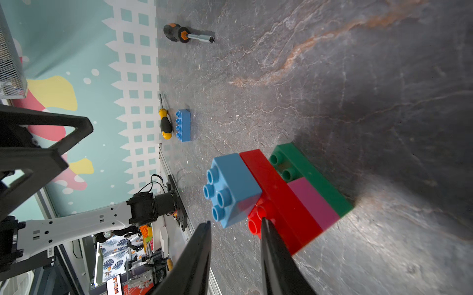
depth to the orange-and-black screwdriver near (178, 33) - 30.9 centimeters
Fingers up or down in cam image for the orange-and-black screwdriver near (178, 33) - Up
forward gap from fingertips along the gripper's pointing direction to the small blue brick near (232, 189) - 1.1 centimeters
side shift to align with the small blue brick near (232, 189) - Left 0.1 centimeters
